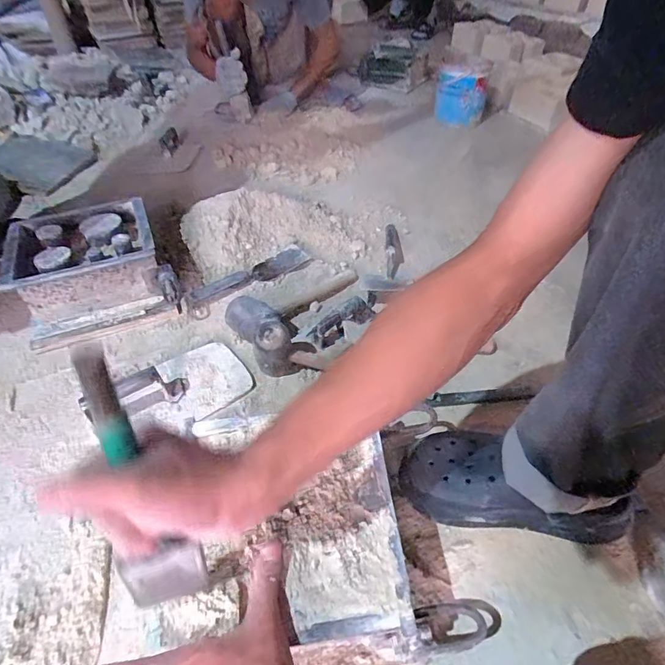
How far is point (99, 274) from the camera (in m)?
0.74
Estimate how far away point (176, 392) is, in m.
0.62
